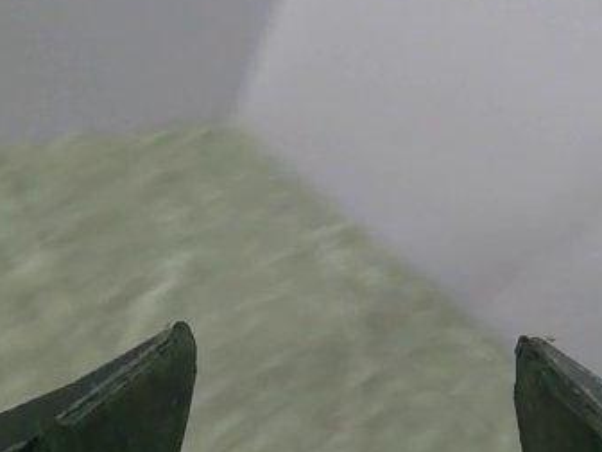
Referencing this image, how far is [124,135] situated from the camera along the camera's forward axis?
777mm

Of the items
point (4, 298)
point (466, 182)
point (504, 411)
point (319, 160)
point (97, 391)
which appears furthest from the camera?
point (319, 160)

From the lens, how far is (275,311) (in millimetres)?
627

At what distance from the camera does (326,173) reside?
863 millimetres

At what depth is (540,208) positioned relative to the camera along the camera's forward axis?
0.712 meters

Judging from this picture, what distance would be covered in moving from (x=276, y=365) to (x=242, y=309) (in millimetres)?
66

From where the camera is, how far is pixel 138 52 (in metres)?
0.743

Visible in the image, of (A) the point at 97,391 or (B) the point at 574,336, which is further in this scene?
(B) the point at 574,336

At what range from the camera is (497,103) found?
2.368 feet

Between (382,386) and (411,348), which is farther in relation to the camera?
(411,348)

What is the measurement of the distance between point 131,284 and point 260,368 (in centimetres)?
12.5

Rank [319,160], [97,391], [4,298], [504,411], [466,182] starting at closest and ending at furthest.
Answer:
[97,391] < [4,298] < [504,411] < [466,182] < [319,160]

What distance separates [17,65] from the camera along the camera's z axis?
0.648m

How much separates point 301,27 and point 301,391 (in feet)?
1.548

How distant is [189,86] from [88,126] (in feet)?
0.435

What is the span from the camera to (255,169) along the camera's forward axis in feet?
2.737

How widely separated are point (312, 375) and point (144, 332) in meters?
0.138

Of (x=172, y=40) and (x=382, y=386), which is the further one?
(x=172, y=40)

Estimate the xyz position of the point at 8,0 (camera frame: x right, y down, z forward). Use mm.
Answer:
(-236, -182, 607)

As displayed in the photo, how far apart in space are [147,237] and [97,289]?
0.302 feet

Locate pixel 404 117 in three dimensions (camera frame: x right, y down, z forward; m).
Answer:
(0.117, -0.121, 0.788)

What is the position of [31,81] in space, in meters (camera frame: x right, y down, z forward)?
(-0.241, -0.129, 0.669)

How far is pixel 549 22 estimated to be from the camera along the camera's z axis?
67.6 centimetres
